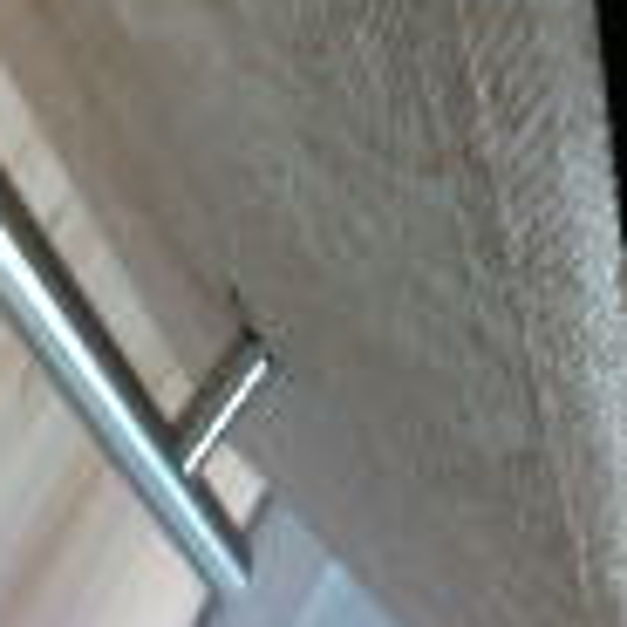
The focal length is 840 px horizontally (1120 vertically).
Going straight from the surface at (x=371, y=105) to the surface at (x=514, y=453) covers 40mm.
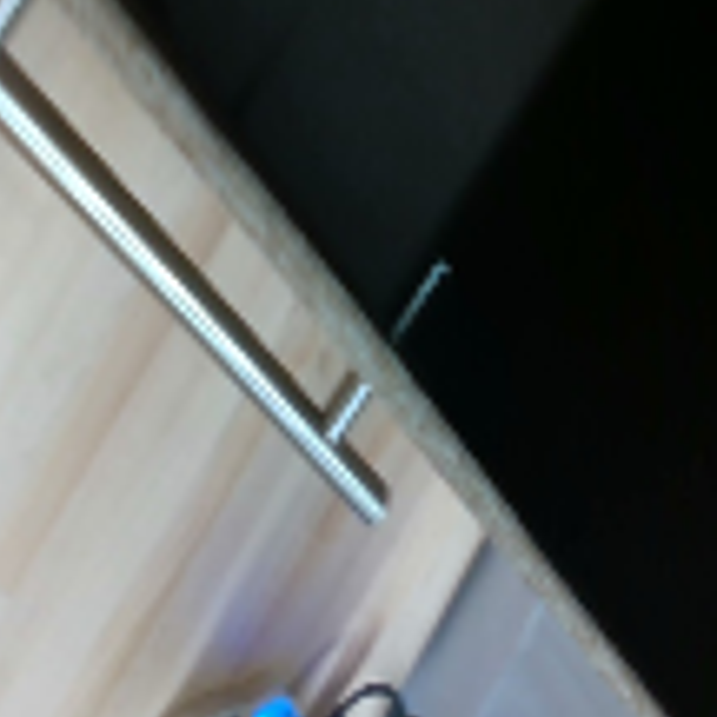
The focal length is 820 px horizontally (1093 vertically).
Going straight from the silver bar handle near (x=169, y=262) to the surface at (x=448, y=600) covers 560mm.
